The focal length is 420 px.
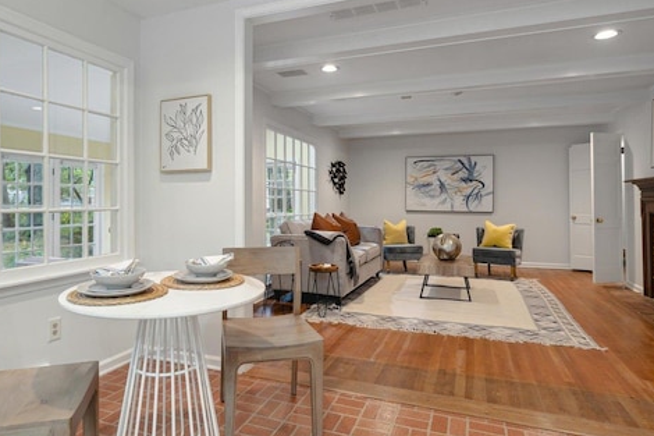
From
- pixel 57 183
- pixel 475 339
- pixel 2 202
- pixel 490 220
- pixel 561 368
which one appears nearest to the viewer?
pixel 2 202

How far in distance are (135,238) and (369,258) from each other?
3214 mm

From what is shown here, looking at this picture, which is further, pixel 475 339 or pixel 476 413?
pixel 475 339

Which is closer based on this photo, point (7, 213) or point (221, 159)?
point (7, 213)

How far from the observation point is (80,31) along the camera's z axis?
2472mm

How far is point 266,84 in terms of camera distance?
471 centimetres

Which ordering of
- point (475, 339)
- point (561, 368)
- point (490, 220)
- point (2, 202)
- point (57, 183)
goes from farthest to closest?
1. point (490, 220)
2. point (475, 339)
3. point (561, 368)
4. point (57, 183)
5. point (2, 202)

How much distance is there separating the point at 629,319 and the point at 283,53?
4047 mm

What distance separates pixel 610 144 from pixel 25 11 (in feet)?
21.9

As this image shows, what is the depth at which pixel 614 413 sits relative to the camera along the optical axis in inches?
93.6

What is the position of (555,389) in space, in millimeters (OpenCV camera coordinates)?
(1341, 1005, 2655)

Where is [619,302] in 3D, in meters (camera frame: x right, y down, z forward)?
(3.18, 0.92, 4.92)

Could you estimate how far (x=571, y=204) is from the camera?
6.95 m

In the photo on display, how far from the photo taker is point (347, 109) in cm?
630

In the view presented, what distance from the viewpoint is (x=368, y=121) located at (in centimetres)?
656

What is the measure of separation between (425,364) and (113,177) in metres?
2.52

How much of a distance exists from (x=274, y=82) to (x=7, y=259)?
3.20 m

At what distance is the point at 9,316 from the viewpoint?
2.11m

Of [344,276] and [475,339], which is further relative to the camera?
[344,276]

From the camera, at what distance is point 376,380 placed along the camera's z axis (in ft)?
8.82

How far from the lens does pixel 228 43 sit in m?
2.75

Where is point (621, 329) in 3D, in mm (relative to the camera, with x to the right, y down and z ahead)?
(2541, 957, 3924)

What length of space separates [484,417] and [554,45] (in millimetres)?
3167
